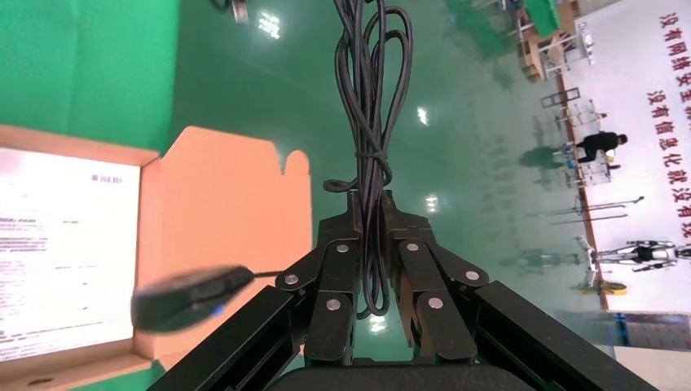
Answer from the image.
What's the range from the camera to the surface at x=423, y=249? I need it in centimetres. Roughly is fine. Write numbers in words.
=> eleven centimetres
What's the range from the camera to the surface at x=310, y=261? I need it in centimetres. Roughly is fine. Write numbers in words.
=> eleven centimetres
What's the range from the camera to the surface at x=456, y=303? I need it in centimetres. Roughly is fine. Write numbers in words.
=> ten centimetres
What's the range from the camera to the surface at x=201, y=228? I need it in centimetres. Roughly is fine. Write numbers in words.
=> forty-four centimetres
